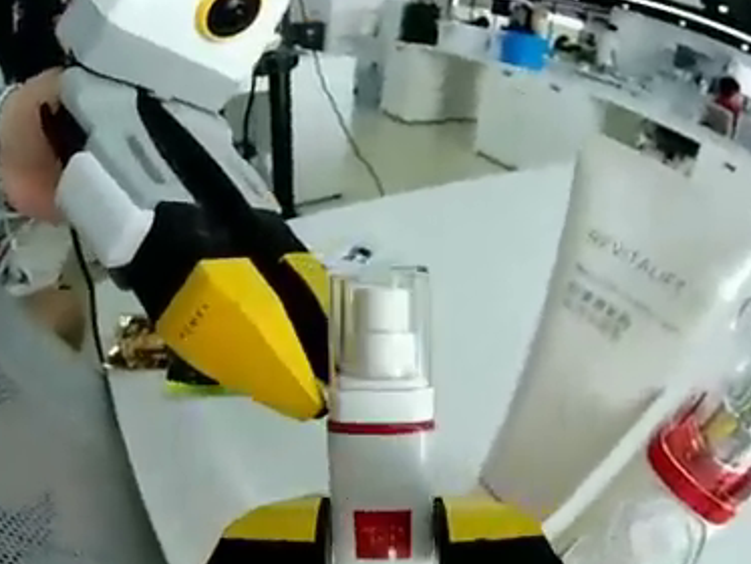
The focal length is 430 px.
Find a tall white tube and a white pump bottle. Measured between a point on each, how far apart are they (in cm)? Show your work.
Tall white tube: pixel (623, 309), depth ≈ 10.7 cm
White pump bottle: pixel (381, 502), depth ≈ 10.4 cm
Difference across the image ≈ 8.5 cm
Depth difference = 10.7 − 10.4 = 0.3 cm
Straight-line distance = √(difference across the image² + depth difference²) = √(8.5² + 0.3²) = 8.5 cm
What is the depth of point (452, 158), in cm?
277.4
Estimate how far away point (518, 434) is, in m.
0.154
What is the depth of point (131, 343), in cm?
27.6
